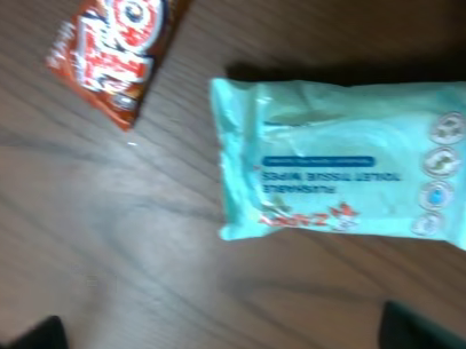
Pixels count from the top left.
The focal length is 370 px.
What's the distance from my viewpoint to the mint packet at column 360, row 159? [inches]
6.4

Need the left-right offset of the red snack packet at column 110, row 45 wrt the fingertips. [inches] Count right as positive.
-1.8

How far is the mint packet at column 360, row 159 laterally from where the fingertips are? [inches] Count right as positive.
+2.5

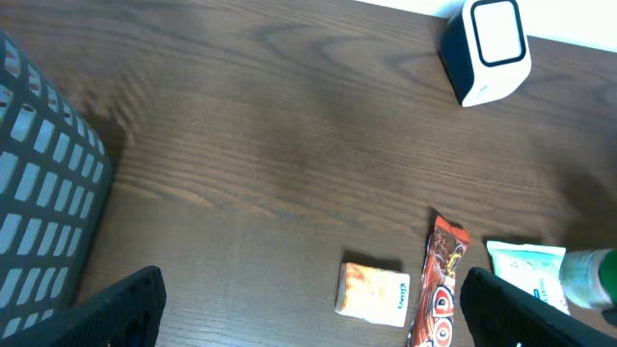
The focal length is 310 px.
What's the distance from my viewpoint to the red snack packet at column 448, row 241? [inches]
14.1

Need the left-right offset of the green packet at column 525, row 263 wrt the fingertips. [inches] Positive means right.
+9.9

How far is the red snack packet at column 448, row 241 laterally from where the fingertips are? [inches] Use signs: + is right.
+6.2

